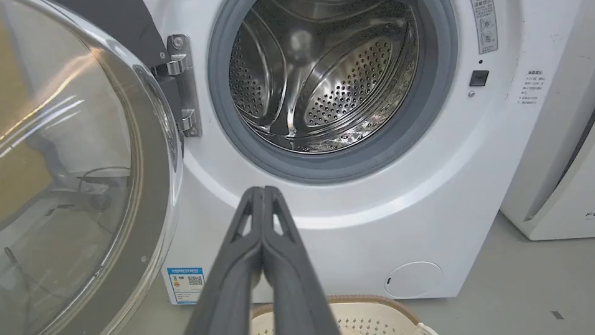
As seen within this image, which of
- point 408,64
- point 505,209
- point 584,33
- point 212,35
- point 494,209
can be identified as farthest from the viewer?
point 505,209

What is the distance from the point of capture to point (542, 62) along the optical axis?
41.9cm

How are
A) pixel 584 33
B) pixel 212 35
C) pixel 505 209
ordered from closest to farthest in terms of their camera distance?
pixel 212 35 < pixel 584 33 < pixel 505 209

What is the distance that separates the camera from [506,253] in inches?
32.05

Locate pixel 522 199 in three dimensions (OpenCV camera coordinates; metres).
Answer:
(0.610, 0.087, 0.866)

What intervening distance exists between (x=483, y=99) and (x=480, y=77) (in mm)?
34

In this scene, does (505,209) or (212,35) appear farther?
(505,209)

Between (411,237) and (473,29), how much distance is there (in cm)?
33.6

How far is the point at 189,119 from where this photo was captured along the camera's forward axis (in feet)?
1.341

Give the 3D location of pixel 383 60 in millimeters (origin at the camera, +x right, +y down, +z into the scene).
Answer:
(124, -155, 460)

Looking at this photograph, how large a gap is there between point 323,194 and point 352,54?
0.221 m

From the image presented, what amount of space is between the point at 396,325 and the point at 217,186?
1.205 ft

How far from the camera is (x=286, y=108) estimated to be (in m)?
0.482

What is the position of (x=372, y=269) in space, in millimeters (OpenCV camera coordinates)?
(142, 194, 588)

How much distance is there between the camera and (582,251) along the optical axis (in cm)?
82.2

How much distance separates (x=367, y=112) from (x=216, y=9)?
26.5 centimetres

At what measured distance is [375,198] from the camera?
1.726 ft

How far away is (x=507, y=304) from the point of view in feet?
2.230

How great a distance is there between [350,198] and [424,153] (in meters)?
0.135

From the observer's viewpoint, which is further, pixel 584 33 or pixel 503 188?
pixel 584 33

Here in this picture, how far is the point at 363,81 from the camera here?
474 millimetres

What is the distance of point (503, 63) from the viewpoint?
43.0 cm

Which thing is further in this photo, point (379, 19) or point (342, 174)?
point (342, 174)
